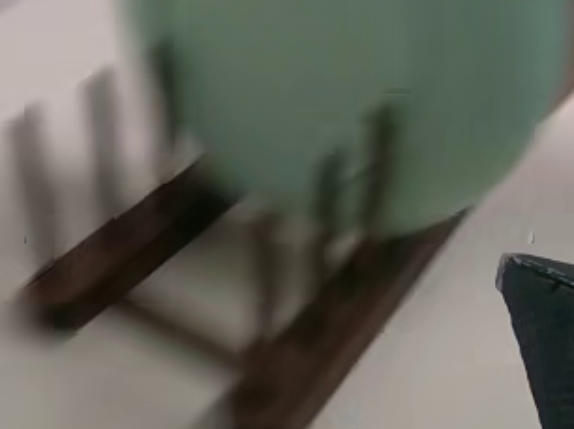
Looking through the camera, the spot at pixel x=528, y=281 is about 10.3 cm away.
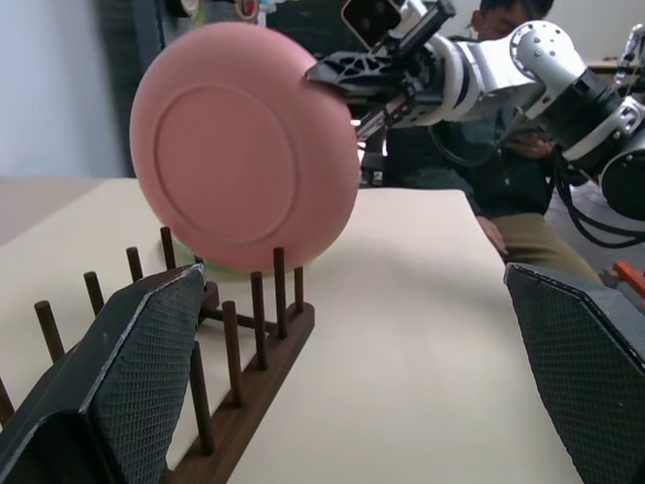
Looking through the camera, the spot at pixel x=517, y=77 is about 34.5 cm away.
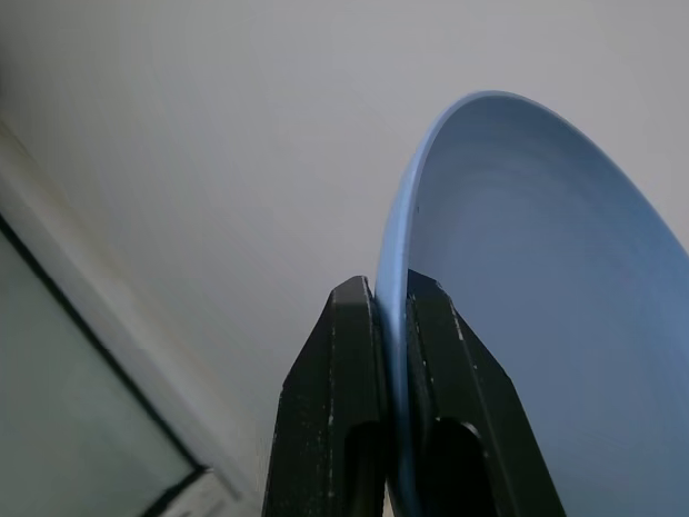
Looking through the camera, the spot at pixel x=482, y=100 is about 13.7 cm away.
